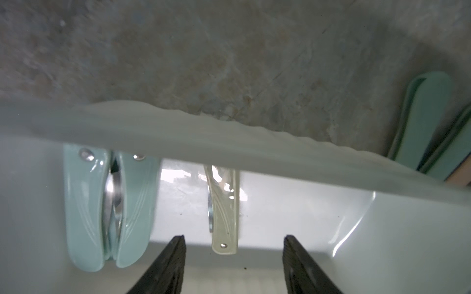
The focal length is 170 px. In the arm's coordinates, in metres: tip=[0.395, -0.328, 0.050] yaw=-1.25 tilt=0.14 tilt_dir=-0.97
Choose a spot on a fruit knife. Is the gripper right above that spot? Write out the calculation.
Fruit knife: pixel (226, 211)
Going straight down, the gripper lands at: (226, 201)
Offset right in the image ≈ -0.001 m
Offset up in the image ≈ -0.008 m
Image right, in the arm's axes = (cos(yaw), sin(yaw)) = (cos(-1.25), sin(-1.25)) = (0.315, -0.949)
Image up, in the arm's axes = (-sin(yaw), cos(yaw)) = (0.949, 0.315)
Move = offset right · image right + offset up · image up = -0.001 · (0.315, -0.949) + (-0.008) · (0.949, 0.315) = (-0.008, -0.002) m
New position = tip + move = (0.395, -0.328) + (-0.008, -0.002) = (0.387, -0.330) m
Distance to move = √((-0.008)² + (-0.002)²) = 0.008 m
Lined up (within 0.02 m)? 0.008 < 0.02, so yes
